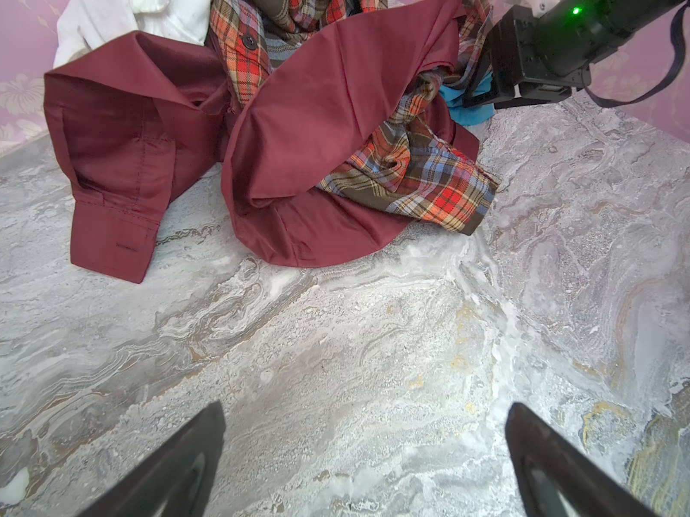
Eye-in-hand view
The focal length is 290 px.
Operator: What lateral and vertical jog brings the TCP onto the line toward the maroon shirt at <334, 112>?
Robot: Left 0.023 m and up 0.077 m.
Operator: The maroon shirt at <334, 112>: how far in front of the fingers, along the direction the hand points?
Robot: 0.223 m.
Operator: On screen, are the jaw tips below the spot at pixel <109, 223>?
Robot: Yes.
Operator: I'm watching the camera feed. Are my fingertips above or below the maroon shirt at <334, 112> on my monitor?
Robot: Below.
